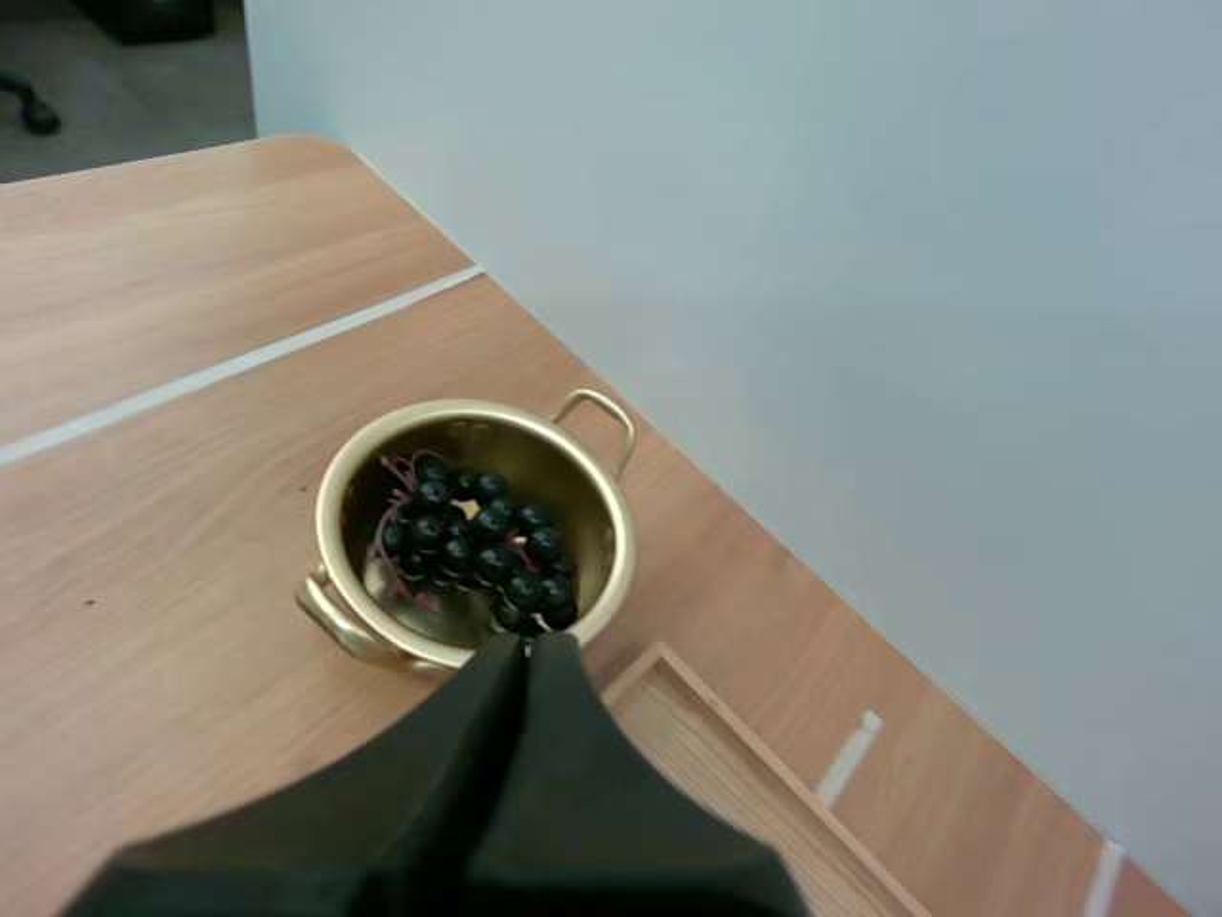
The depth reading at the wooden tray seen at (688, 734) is forty-one centimetres.
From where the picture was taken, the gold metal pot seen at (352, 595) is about thirty-three centimetres away.
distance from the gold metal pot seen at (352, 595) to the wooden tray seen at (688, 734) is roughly twenty centimetres
